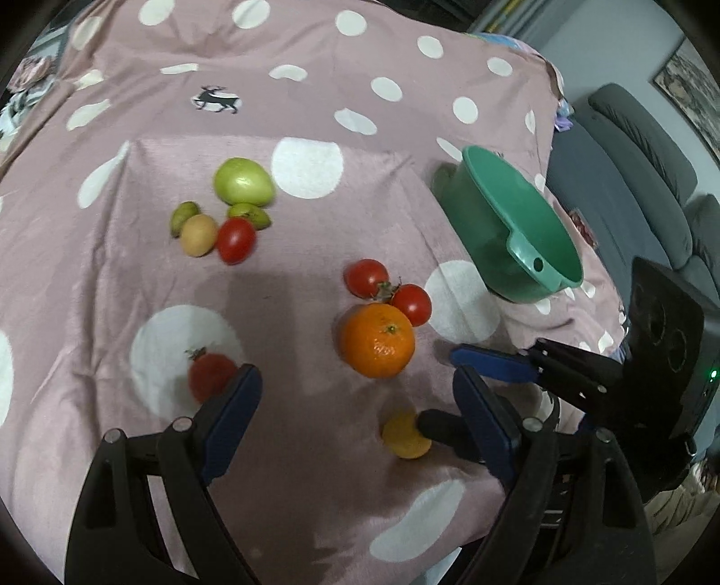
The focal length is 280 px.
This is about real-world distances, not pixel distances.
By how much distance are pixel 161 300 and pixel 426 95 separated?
0.612 meters

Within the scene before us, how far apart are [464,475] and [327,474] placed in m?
0.075

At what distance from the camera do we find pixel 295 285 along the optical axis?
18.1 centimetres

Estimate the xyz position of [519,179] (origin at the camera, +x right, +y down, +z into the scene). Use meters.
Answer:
(0.228, -0.165, 0.326)

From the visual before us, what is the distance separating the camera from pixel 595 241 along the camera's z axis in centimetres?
54.0

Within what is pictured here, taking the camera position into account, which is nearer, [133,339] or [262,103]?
[133,339]

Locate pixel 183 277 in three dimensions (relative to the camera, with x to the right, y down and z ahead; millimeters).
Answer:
(-111, -10, 147)

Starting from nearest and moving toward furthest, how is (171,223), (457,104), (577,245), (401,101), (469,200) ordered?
1. (171,223)
2. (469,200)
3. (401,101)
4. (457,104)
5. (577,245)

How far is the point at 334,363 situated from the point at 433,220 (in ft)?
0.515

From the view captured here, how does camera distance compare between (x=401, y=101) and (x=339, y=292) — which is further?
(x=401, y=101)

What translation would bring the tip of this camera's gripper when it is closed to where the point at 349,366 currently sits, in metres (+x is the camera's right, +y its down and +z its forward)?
(-0.007, 0.010, 0.036)

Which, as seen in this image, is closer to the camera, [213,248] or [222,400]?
[222,400]

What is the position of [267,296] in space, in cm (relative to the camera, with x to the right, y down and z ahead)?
(-5.9, 0.1, 16.9)

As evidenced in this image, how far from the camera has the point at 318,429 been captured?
0.454ft

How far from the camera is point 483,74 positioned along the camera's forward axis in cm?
46.6

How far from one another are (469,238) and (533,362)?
0.451ft

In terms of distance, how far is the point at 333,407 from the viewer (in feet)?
0.487

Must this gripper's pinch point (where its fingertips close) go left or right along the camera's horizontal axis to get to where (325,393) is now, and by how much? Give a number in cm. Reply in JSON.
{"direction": "left", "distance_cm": 2.0}

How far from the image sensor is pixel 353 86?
403 millimetres

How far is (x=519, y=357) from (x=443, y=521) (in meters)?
0.119

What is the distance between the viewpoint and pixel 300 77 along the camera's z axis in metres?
0.360

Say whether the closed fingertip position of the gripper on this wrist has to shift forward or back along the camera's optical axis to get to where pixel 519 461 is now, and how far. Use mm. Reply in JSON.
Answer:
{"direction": "back", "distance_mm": 72}

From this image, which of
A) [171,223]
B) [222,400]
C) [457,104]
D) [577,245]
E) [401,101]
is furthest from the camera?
[577,245]

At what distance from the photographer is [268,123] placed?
0.846 ft

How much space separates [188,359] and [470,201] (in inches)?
9.92

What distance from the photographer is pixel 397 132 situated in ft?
1.253

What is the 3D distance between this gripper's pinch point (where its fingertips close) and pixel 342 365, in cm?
3.7
